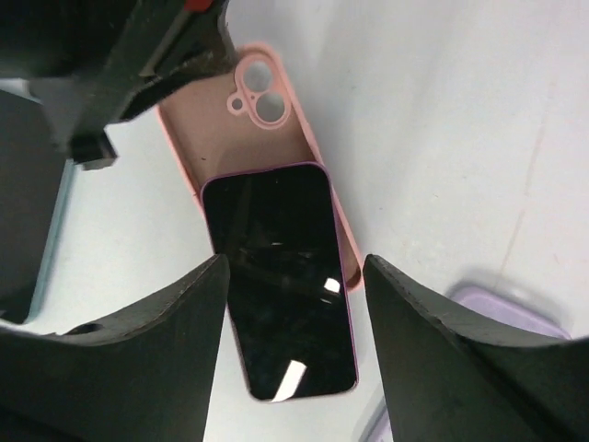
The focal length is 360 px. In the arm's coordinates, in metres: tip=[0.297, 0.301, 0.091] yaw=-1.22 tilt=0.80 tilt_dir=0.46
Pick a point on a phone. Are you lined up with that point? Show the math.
Phone: at (271, 218)
Going straight down, the gripper lands at: (308, 244)
Gap right in the picture: about -0.021 m
Gap up in the picture: about 0.014 m
Picture right, in the arm's axes = (cos(yaw), sin(yaw)) = (cos(-1.22), sin(-1.22)) = (0.344, -0.939)
Picture up, in the arm's axes = (-sin(yaw), cos(yaw)) = (0.939, 0.344)
Move = gap right * picture right + gap up * picture up = -0.021 * (0.344, -0.939) + 0.014 * (0.939, 0.344) = (0.006, 0.025) m
Target = tip + move = (0.297, 0.301) + (0.006, 0.025) = (0.303, 0.326) m
Length of the move = sqrt(0.006^2 + 0.025^2) = 0.026 m
Lined up (within 0.02 m)? 0.026 >= 0.02, so no
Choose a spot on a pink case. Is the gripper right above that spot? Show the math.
Pink case: at (217, 138)
Going straight down, the gripper lands at: (308, 244)
Gap right in the picture: about -0.055 m
Gap up in the picture: about 0.061 m
Picture right, in the arm's axes = (cos(yaw), sin(yaw)) = (cos(-1.22), sin(-1.22)) = (0.344, -0.939)
Picture up, in the arm's axes = (-sin(yaw), cos(yaw)) = (0.939, 0.344)
Move = gap right * picture right + gap up * picture up = -0.055 * (0.344, -0.939) + 0.061 * (0.939, 0.344) = (0.038, 0.073) m
Target = tip + move = (0.297, 0.301) + (0.038, 0.073) = (0.335, 0.374) m
Length of the move = sqrt(0.038^2 + 0.073^2) = 0.082 m
Lined up (within 0.02 m)? 0.082 >= 0.02, so no
